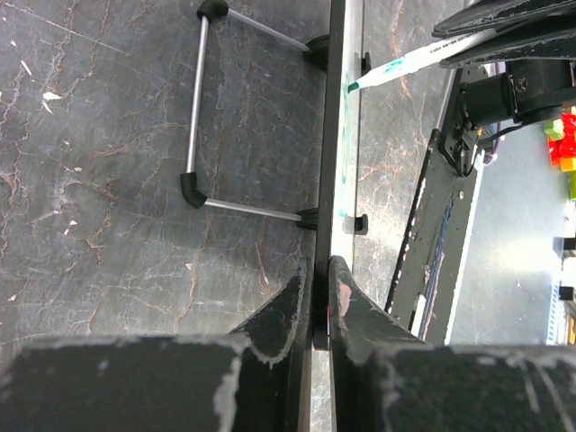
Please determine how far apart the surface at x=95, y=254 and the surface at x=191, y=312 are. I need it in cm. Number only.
7.2

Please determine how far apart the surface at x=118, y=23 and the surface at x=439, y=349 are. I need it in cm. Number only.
28.8

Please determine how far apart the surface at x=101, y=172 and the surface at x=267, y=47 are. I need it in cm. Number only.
17.3

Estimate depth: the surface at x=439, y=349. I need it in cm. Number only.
3.4

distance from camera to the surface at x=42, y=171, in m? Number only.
0.227

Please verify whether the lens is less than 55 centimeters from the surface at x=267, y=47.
Yes

